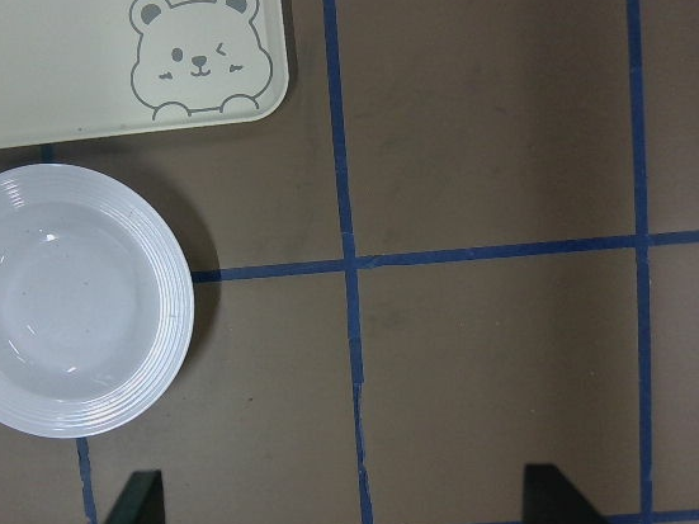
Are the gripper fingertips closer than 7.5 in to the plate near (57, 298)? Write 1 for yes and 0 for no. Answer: 0
